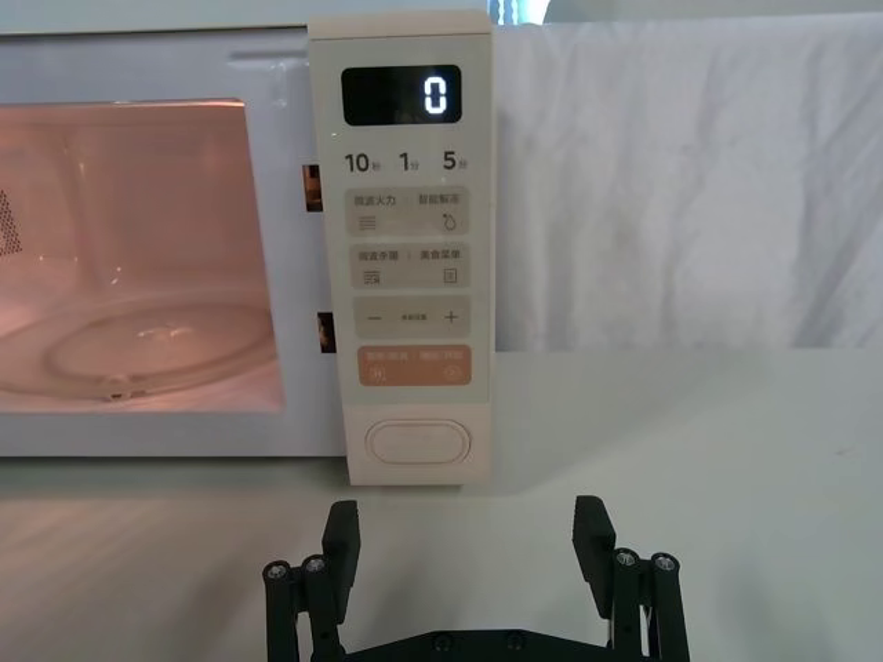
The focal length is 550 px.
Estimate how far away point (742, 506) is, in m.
0.31
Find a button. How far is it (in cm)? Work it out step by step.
Position in the image: (396, 442)
Endpoints: (366, 442), (469, 442)
Span in pixels = 469 - 366 = 103 px
True span ~ 5.7 cm
Distance = focal length * true span / span in pixels = 550 * 5.7 / 103 = 30.4 cm
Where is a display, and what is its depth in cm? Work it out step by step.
Position in the image: (381, 95)
Endpoints: (342, 96), (460, 93)
Span in pixels = sqrt((460 - 342)**2 + (96 - 93)**2) = 118 px
True span ~ 5.1 cm
Distance = focal length * true span / span in pixels = 550 * 5.1 / 118 = 23.8 cm
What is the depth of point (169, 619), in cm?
24.1
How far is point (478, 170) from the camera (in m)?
0.25
